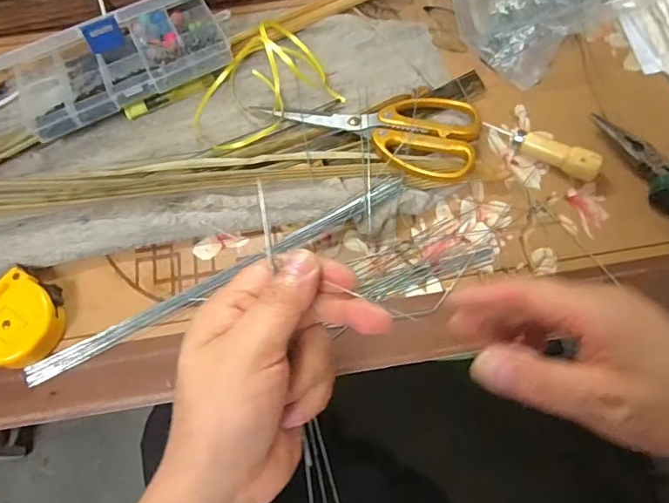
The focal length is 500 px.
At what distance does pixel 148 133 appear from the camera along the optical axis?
420mm

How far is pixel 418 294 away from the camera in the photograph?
366 mm

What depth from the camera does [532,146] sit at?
400 mm

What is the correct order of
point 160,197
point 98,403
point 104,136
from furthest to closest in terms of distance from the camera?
point 104,136
point 160,197
point 98,403

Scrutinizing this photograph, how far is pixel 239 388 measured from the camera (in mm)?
204

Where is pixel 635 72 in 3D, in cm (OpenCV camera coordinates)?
(26.3, -15.6, 43.8)

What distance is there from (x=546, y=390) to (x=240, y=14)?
40.4cm

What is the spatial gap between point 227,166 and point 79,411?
0.203 metres

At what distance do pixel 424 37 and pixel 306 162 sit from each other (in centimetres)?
17.1

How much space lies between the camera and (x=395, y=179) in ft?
1.249

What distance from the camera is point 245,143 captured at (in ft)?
1.326

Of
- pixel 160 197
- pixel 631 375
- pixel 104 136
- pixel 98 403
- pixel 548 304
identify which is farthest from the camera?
pixel 104 136

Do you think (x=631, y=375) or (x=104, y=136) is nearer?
(x=631, y=375)

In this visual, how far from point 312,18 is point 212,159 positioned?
0.168 m

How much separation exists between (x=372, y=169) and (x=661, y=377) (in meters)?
0.230

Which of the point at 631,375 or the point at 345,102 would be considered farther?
the point at 345,102

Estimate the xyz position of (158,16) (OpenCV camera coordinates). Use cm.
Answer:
(-15.4, -20.4, 43.3)

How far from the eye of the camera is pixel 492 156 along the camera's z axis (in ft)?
1.333

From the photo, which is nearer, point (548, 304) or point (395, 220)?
point (548, 304)

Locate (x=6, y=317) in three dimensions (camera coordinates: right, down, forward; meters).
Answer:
(-0.223, 0.045, 0.336)

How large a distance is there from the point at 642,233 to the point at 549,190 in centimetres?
7.4

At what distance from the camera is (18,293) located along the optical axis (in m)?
0.341

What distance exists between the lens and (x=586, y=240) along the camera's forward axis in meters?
0.380
